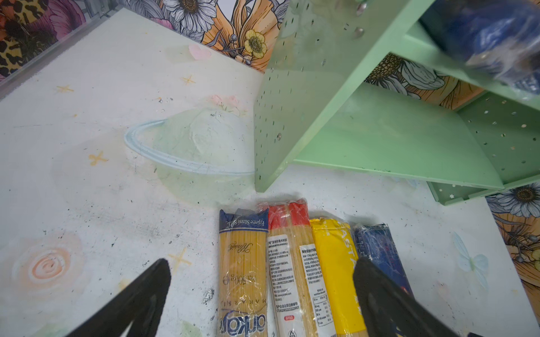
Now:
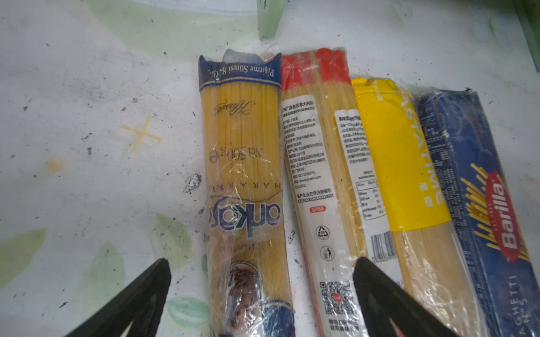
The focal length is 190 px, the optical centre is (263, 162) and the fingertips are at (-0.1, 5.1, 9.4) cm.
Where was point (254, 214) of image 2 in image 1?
[249, 323]
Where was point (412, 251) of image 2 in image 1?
out of view
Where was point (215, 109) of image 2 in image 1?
[228, 247]
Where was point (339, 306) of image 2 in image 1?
out of view
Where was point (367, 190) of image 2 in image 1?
[319, 304]
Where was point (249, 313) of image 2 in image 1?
out of view
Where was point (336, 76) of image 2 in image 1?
[301, 221]
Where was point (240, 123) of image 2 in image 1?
[243, 258]
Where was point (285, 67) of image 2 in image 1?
[270, 215]
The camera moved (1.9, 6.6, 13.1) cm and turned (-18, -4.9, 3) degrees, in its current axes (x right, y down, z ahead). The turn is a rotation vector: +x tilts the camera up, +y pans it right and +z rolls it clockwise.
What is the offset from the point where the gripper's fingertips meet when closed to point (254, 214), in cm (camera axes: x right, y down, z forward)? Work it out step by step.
Same point in image 1: (249, 323)
Lens distortion: small, but non-square pixels can throw off triangulation
Estimated depth ≈ 14.1 cm
Right of the camera ≈ -0.7 cm
Down from the camera ≈ 3.6 cm
Offset = (right, down, depth) - fingertips = (-0.7, 3.6, 14.1) - (-0.1, 5.1, 9.4) = (-0.6, -1.5, 4.7) cm
Would the fingertips close on that exact spot? no
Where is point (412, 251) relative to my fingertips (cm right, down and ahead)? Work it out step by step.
Same point in image 1: out of view, so can't triangulate
Estimated depth ≈ 17.2 cm
Right of the camera ≈ 13.6 cm
Down from the camera ≈ 7.6 cm
Offset = (right, down, depth) - fingertips = (13.6, 7.6, 17.2) - (-0.1, 5.1, 9.4) = (13.7, 2.5, 7.8) cm
Would the fingertips close on that exact spot? no
